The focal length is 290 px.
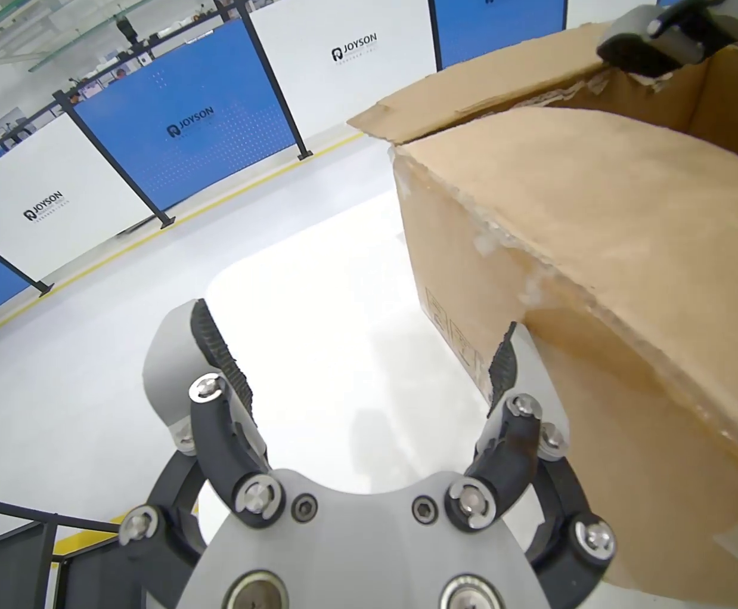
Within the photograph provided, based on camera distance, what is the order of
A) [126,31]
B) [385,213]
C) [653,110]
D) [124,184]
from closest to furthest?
[653,110] < [385,213] < [124,184] < [126,31]

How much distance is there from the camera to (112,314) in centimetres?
175.8

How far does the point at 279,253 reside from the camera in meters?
0.44

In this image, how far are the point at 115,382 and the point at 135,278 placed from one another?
0.96 m

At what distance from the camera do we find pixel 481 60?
26.0 centimetres

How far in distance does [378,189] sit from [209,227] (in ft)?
4.42

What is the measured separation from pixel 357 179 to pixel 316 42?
1.17 m

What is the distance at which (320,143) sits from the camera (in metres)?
2.64

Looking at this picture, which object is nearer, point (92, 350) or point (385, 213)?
point (385, 213)

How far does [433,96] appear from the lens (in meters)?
0.22

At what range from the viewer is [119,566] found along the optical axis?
783mm

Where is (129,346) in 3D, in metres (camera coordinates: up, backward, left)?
(-0.230, -1.498, 1.328)

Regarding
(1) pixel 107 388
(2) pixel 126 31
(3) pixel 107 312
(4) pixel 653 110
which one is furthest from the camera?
(2) pixel 126 31

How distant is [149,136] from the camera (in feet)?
6.92

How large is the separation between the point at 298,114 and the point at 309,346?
271.5cm

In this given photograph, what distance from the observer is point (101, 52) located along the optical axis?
5.36 m

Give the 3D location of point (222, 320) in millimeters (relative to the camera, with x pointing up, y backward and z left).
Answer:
(-21, -371, 194)

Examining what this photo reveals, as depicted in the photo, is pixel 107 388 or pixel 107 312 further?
pixel 107 312

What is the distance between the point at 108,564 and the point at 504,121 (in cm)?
147.8

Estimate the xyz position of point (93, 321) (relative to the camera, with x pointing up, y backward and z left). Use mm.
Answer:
(-108, -1770, 1837)

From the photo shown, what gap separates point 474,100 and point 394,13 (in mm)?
2923

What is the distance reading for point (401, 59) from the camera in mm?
2397

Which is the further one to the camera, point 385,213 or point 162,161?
point 162,161
